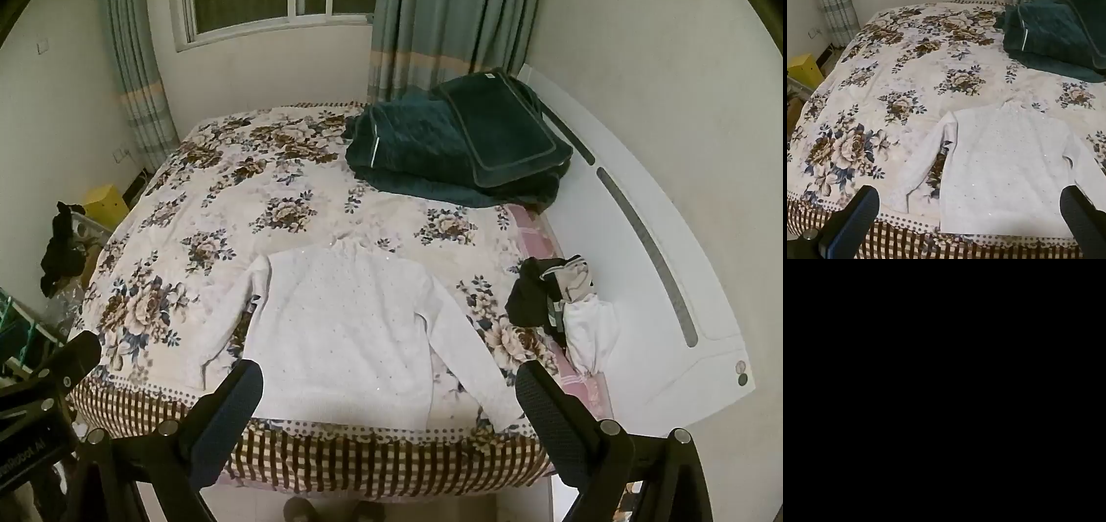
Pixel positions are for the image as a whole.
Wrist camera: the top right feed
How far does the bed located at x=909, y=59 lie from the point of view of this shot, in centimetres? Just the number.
112.3

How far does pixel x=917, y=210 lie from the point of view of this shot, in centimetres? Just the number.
66.9

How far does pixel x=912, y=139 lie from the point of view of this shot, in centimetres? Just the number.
82.8

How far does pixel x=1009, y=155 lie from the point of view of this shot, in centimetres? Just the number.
75.5

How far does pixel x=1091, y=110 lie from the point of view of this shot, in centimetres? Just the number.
84.3

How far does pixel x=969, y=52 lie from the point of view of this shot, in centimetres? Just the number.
111.4

